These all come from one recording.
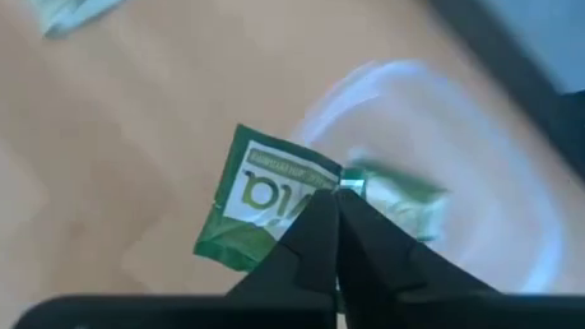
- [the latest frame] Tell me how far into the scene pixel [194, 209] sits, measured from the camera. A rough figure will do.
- 9 inches
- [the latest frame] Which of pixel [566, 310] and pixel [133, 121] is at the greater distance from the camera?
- pixel [133, 121]
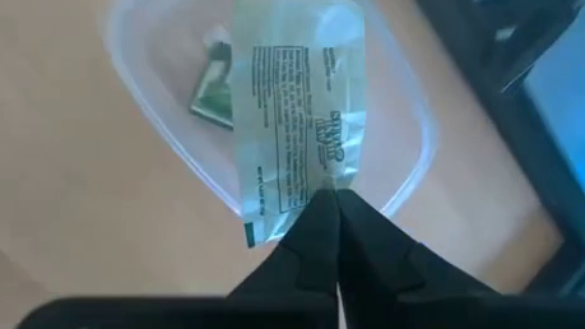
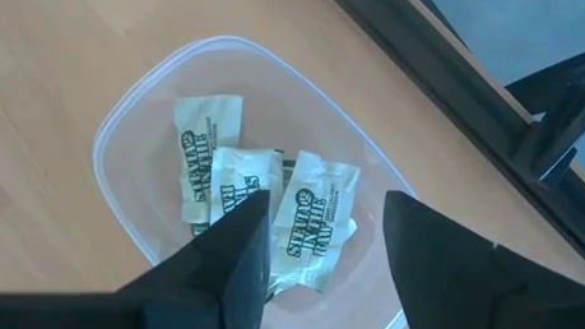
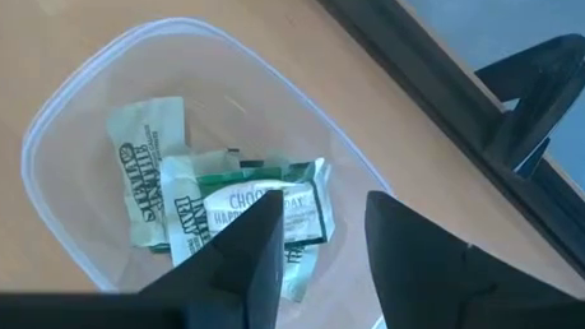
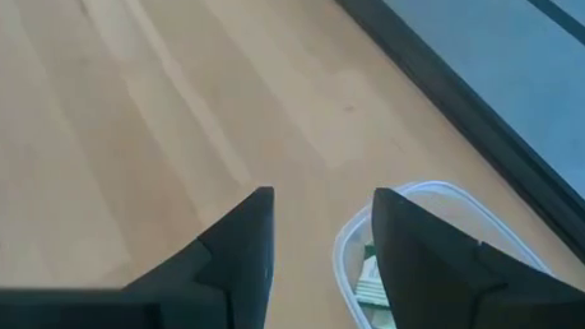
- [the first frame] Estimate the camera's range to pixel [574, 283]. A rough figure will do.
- 11 inches
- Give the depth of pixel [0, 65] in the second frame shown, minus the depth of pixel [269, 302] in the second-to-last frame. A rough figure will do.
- 3 inches
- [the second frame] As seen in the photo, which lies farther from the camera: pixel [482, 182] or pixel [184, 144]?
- pixel [482, 182]
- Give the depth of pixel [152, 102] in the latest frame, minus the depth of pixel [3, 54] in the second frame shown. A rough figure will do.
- 6 inches
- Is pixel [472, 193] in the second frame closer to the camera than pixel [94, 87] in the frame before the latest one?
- nope
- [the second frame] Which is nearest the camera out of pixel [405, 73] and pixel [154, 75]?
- pixel [154, 75]
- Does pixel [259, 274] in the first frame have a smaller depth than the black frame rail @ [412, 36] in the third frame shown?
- yep
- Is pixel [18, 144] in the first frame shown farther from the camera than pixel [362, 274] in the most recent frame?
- nope
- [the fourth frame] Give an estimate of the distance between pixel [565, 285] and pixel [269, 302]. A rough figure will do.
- 8 inches
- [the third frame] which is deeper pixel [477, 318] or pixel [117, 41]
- pixel [117, 41]
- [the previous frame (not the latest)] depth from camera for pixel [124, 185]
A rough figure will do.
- 7 inches
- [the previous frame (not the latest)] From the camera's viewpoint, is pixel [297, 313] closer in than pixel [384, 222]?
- nope
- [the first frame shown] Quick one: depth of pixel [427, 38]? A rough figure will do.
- 10 inches
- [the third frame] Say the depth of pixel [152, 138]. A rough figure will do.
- 8 inches
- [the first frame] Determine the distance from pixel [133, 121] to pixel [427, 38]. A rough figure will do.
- 7 inches
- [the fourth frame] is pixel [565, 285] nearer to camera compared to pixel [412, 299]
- nope
